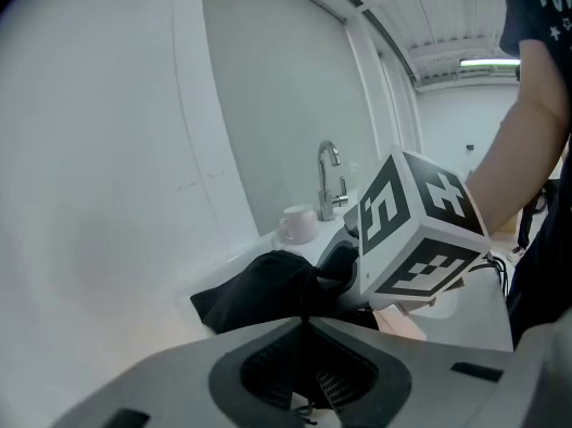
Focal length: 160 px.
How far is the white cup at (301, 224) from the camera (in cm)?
44.1
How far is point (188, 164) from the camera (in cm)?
30.1
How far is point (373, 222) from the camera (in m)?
0.10
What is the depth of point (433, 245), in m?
0.07
